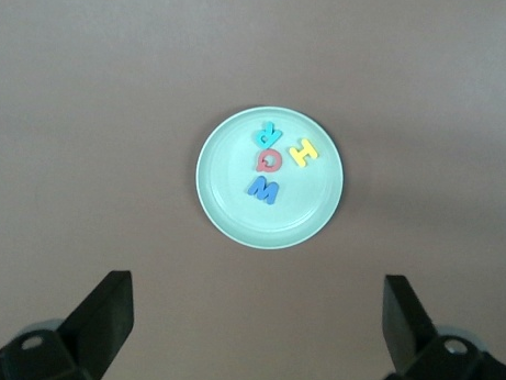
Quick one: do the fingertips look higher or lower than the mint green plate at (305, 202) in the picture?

lower

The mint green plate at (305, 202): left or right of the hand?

right

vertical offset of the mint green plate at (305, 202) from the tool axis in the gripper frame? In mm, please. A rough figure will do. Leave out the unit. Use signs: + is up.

-72

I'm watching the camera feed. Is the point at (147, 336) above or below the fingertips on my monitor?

below

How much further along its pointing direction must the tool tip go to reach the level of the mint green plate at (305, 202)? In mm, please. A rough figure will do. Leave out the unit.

436

